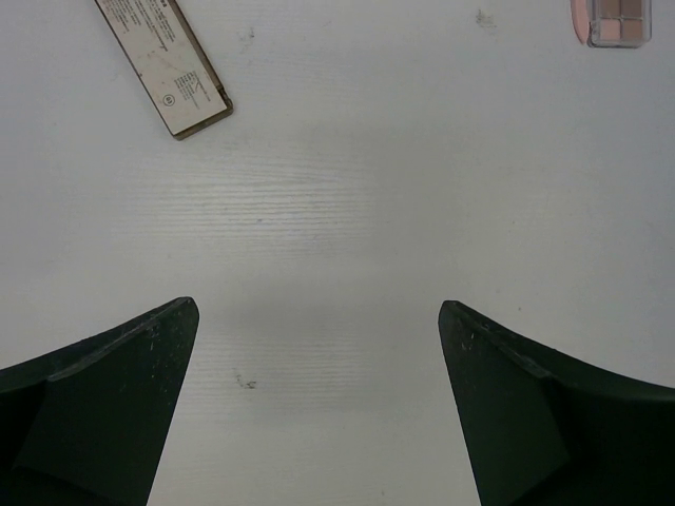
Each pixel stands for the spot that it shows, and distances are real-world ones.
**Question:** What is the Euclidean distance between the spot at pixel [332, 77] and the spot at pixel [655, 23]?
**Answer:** Around 29.2 centimeters

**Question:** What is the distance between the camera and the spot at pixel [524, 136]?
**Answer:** Around 34.7 centimeters

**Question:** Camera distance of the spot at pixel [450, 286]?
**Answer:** Around 34.2 centimeters

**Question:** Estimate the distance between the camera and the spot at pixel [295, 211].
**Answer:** Around 32.5 centimeters

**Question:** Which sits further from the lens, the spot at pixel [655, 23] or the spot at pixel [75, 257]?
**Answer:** The spot at pixel [655, 23]

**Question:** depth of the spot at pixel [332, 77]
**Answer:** Around 32.6 centimeters

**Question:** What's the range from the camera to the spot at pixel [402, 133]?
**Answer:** Around 33.4 centimeters

